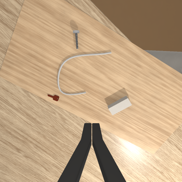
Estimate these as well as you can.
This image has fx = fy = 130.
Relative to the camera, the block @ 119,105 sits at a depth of 452mm.
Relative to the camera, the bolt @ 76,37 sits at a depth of 398mm.
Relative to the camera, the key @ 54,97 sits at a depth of 470mm.
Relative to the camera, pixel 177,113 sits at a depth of 483mm.
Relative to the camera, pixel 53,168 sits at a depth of 580mm.
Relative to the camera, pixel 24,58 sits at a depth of 433mm.
